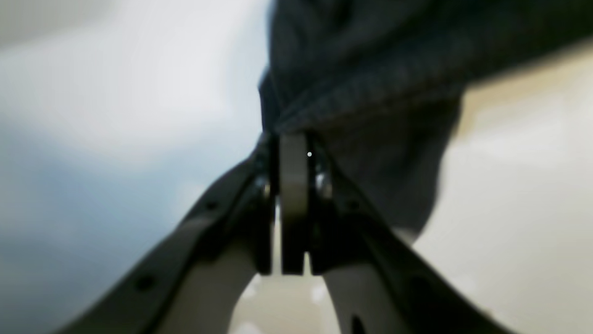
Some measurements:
camera distance: point [237, 188] less than point [268, 40]?
Yes.
Camera distance of point [517, 263]?
Maybe 18.3 centimeters.
Of point [154, 142] and point [385, 317], is the latter farther from the camera?
No.
Camera distance of point [550, 86]?
About 16.8 centimeters.
Work out how far point [402, 259] is from the camera's viewpoint.
Point [402, 259] sits about 6.9 centimeters away.
